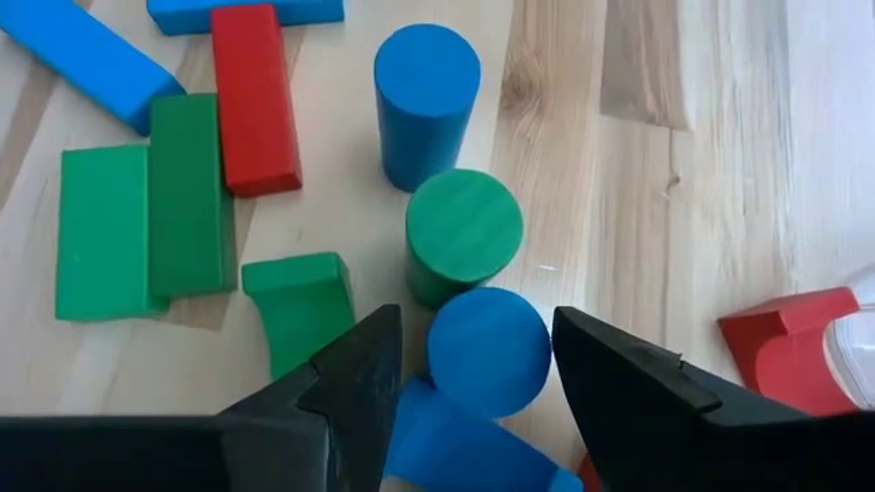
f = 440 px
Which item is closer to the fingertips of the robot's gripper, the red arch block at (x=793, y=349) or the upright green cylinder at (x=465, y=233)?
A. the red arch block
B. the upright green cylinder
B. the upright green cylinder
Based on this photo, does the end effector appear left of the green arch block at (x=301, y=308)?
A. Yes
B. No
B. No
If the upright blue cylinder at (x=490, y=353) were picked up and set down at the red bar at (x=254, y=116), which way would it have moved across the image: left or right?
A. left
B. right
A. left
can you tell me if the upright blue cylinder at (x=490, y=353) is down or up from the upright green cylinder at (x=465, y=233) in the picture?
A. up
B. down
B. down
